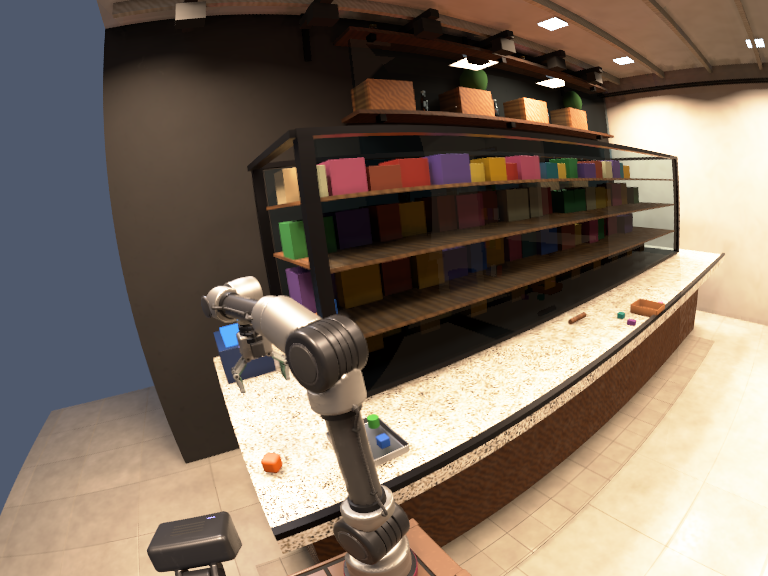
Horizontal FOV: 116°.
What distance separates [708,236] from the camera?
11.724 feet

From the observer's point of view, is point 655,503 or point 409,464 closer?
point 409,464

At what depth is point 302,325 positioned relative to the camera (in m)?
0.605

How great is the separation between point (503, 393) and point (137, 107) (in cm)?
265.9

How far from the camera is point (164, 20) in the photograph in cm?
182.7

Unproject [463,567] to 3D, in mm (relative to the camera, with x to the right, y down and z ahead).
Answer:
(387, 1360, 1461)

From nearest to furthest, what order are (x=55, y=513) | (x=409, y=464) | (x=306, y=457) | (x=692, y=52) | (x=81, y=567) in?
(x=409, y=464)
(x=306, y=457)
(x=81, y=567)
(x=55, y=513)
(x=692, y=52)

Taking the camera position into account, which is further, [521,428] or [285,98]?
[285,98]

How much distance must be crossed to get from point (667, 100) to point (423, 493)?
532.5 cm

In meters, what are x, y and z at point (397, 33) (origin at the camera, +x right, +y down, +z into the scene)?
(0.102, -1.914, 2.398)

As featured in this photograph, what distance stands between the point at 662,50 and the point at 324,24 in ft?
11.967

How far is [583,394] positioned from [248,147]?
2.688 metres

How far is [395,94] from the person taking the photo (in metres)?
2.505

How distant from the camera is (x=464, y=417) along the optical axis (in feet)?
4.230

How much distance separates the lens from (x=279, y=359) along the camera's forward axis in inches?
36.93

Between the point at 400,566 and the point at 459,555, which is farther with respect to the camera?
the point at 459,555

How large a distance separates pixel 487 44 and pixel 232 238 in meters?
2.769

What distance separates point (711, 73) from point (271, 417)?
5.703 metres

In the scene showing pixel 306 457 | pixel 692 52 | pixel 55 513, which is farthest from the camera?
pixel 692 52

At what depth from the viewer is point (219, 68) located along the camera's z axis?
211.2 centimetres

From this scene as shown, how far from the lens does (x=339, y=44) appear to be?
2466 millimetres

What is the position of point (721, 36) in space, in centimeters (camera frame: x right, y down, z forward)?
(329.3, -245.4, 201.9)

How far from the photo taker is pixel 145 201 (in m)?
2.050
